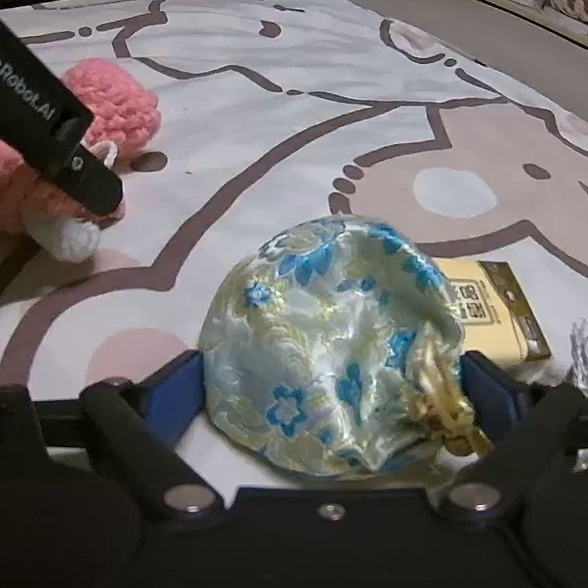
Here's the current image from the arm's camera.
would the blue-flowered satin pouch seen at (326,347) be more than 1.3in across yes
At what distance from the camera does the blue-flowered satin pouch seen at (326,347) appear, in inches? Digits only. 5.0
